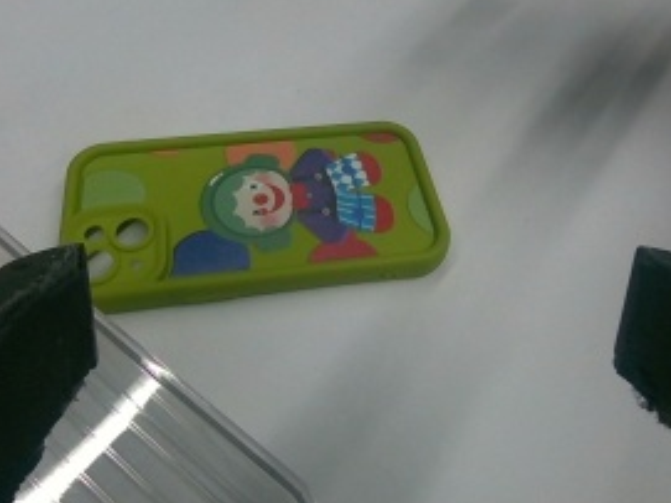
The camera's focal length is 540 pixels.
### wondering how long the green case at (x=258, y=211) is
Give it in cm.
approx. 14.9 centimetres

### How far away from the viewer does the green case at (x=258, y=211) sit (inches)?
approx. 8.5 inches

